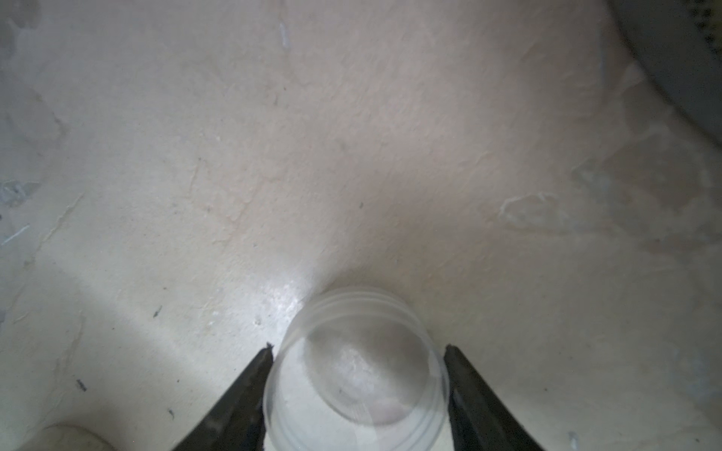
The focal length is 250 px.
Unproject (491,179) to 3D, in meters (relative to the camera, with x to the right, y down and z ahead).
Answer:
(0.050, -0.015, 0.095)

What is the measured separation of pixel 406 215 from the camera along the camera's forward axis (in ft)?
0.332

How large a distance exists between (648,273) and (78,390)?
0.267m

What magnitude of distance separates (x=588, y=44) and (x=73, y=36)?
212 mm

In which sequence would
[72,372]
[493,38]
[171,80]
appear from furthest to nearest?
[72,372], [171,80], [493,38]

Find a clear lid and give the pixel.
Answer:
(355,379)

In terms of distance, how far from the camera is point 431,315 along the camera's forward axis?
10.4 centimetres

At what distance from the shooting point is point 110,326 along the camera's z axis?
0.129 m

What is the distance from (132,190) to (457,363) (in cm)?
15.5

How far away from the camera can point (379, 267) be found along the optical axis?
0.344ft

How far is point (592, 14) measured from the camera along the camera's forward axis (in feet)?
0.280

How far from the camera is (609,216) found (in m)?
0.090

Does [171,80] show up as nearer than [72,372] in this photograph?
Yes

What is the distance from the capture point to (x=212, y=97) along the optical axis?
0.109 metres

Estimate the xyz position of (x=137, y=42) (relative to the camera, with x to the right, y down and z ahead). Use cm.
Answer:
(-9.7, -7.4, 11.1)

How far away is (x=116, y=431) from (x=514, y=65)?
0.807 feet

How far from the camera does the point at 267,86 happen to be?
4.11 inches
